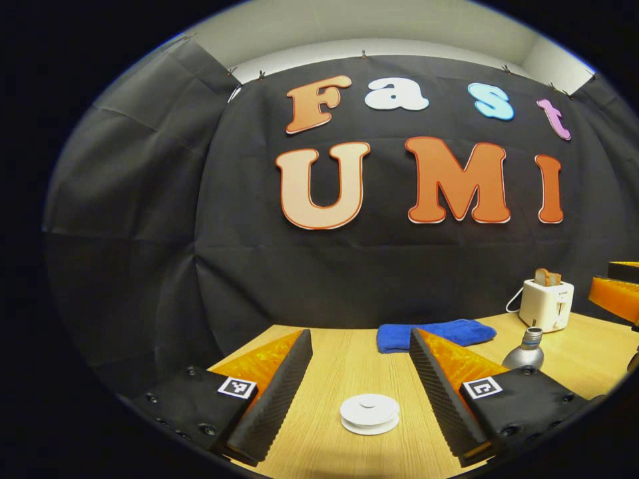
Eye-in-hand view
Tell me the distance between the camera and the point at <371, 181>. [cm] Digits only.
63.9
Tell me the distance between the camera and the point at <329, 397>. [cm] Digits only.
31.5
Tell me the distance between the camera and the point at <250, 228>. [cm] Digits only.
76.3
Tell me the distance between the camera and the point at <471, 270>. [cm] Digits only.
56.9
Tell me the distance between the camera and the point at <460, 153>. [cm] Digits only.
54.1
Tell me the distance between the camera and the point at <504, 327>. [cm] Digits only.
44.0
